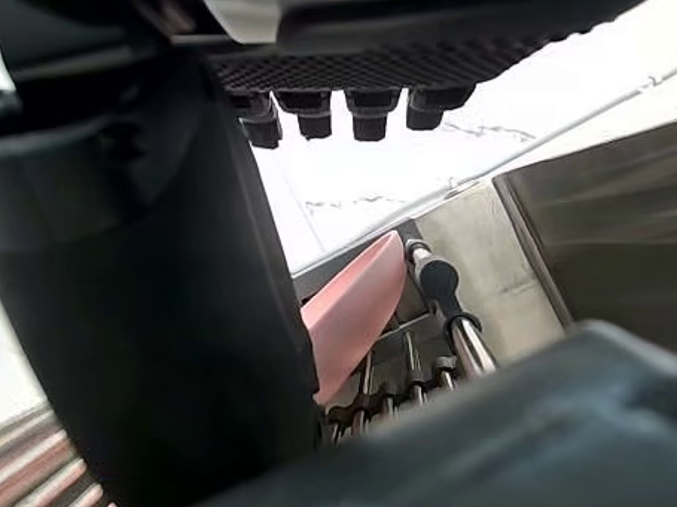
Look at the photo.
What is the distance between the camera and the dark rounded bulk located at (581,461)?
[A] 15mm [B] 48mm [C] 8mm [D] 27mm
[B]

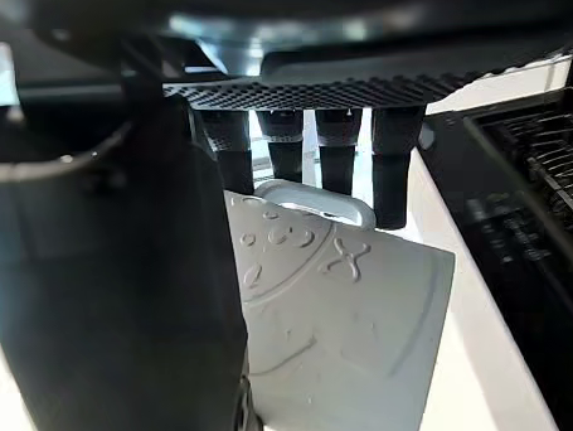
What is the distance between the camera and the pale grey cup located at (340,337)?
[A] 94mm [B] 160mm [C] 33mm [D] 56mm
[A]

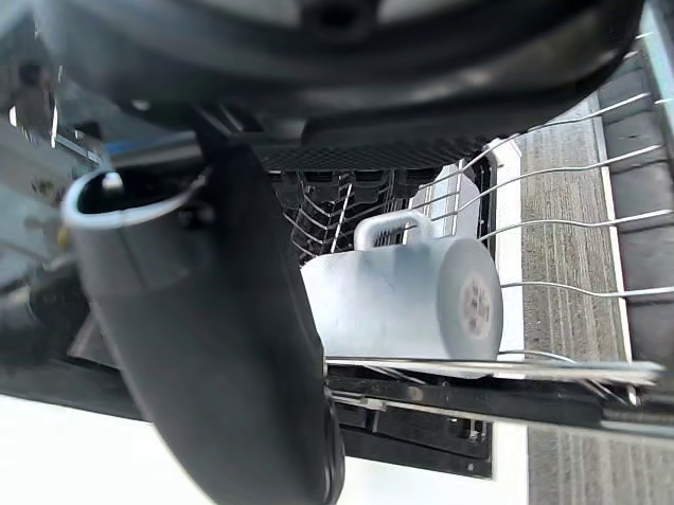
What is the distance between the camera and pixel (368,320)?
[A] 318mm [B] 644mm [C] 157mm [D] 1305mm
[C]

